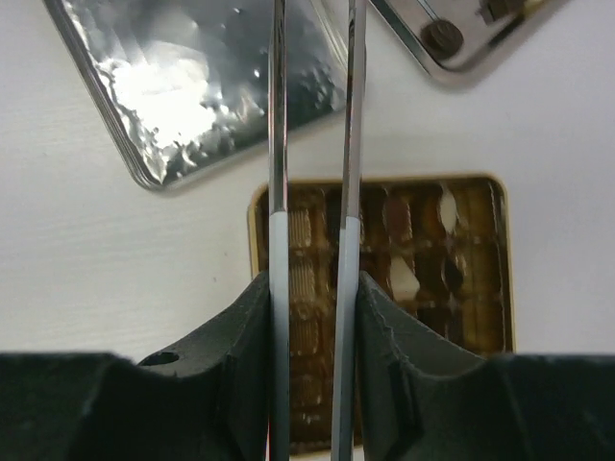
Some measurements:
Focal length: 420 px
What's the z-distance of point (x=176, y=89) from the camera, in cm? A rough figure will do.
About 31 centimetres.
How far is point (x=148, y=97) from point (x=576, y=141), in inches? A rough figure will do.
14 inches or so.
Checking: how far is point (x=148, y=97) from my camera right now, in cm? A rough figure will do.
Maybe 30 centimetres.
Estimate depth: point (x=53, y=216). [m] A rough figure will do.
About 0.29 metres from the camera.
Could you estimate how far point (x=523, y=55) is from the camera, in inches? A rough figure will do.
Looks like 14 inches.
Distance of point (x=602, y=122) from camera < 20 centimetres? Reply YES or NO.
NO.
